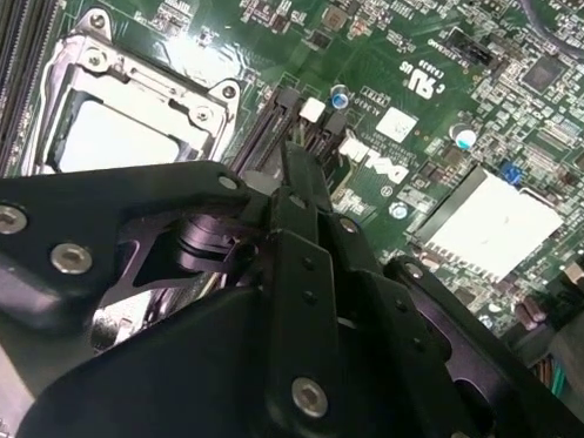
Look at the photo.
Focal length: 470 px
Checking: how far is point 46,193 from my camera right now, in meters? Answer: approximately 0.080 meters
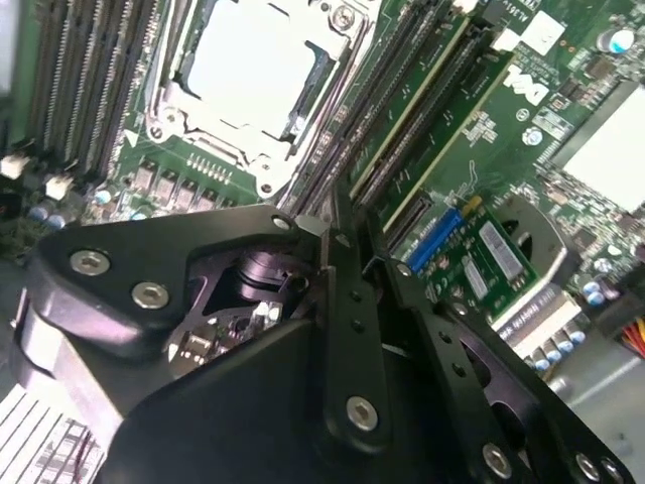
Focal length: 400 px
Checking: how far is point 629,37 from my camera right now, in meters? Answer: approximately 0.149 meters
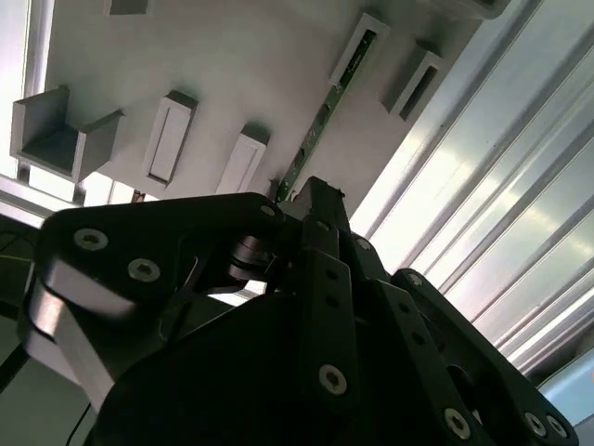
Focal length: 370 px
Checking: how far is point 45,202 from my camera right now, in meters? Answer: approximately 0.269 meters
